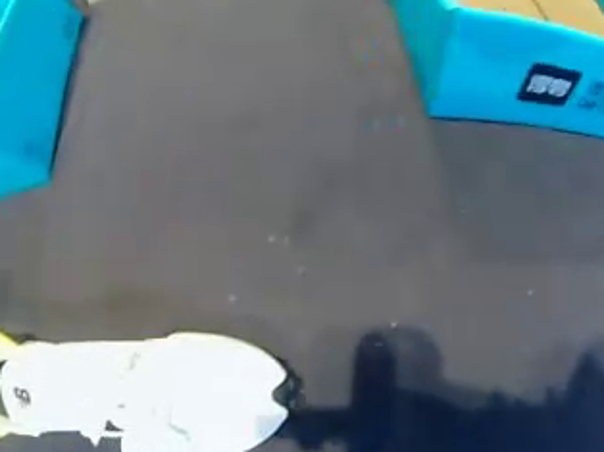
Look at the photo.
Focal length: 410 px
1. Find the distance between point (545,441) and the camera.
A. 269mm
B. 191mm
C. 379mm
A. 269mm
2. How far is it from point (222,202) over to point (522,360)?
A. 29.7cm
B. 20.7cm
A. 29.7cm
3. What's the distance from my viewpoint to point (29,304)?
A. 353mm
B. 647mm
A. 353mm
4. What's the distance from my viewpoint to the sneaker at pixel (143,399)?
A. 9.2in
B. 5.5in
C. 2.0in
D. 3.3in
A. 9.2in
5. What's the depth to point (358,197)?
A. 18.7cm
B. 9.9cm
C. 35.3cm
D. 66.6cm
C. 35.3cm
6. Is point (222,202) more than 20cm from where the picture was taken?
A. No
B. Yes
B. Yes
